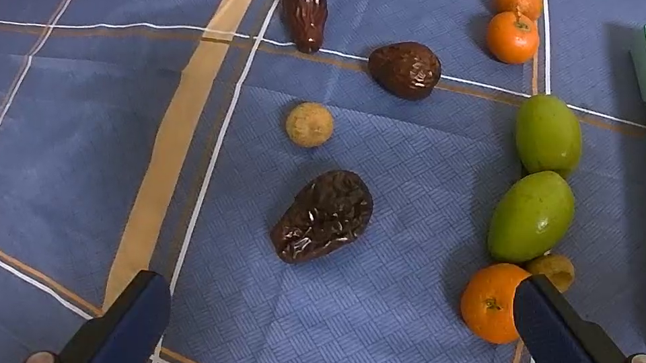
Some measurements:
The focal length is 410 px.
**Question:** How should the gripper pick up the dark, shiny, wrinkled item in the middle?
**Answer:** Gently, across its narrower side.

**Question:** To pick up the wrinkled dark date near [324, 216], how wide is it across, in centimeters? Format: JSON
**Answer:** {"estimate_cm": 3.5}

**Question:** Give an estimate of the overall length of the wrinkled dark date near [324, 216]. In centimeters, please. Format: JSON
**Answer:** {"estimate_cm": 5.6}

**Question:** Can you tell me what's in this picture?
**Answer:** Various fruits, including green ones, small orange ones and wrinkled dark brown ones, are spread out on a blue cloth with white and tan stripes, with dark gripper fingers showing at the bottom.

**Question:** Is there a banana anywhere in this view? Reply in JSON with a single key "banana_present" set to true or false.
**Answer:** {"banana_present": false}

